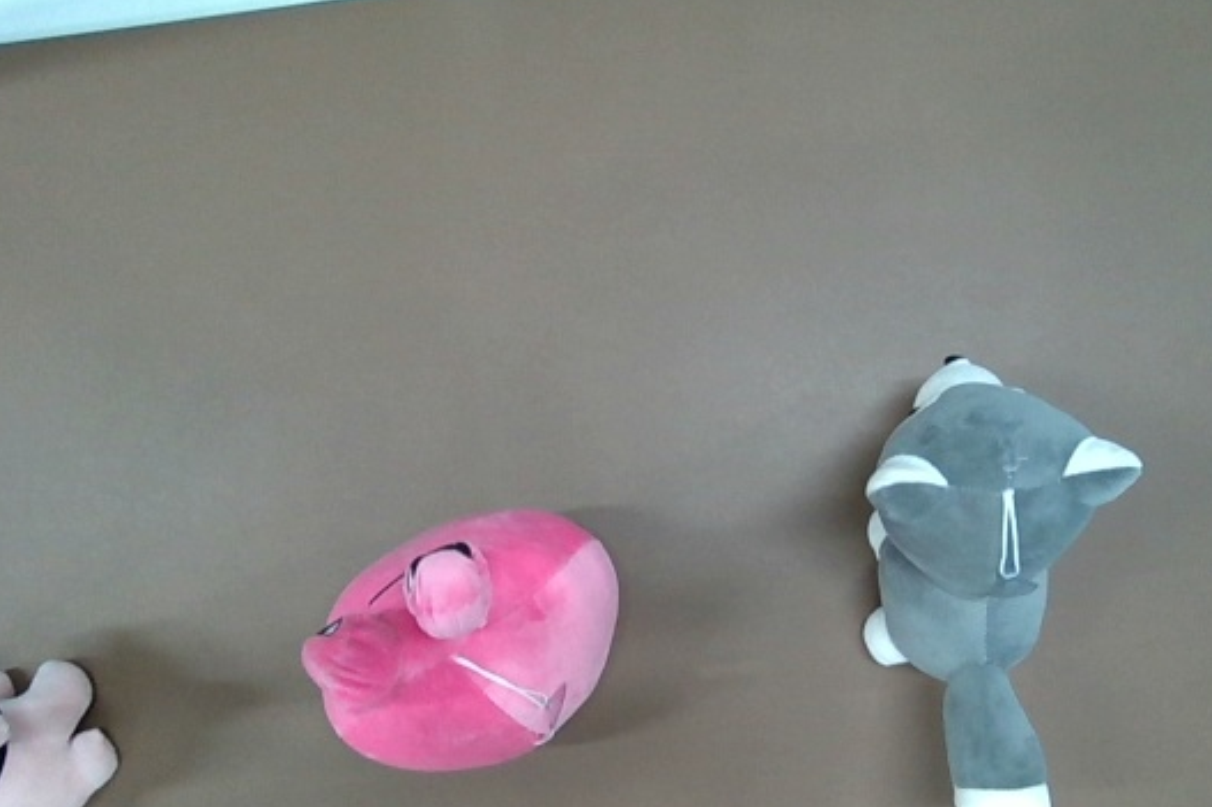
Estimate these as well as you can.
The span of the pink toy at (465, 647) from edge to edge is 6.9 in.
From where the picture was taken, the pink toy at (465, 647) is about 18.3 in away.
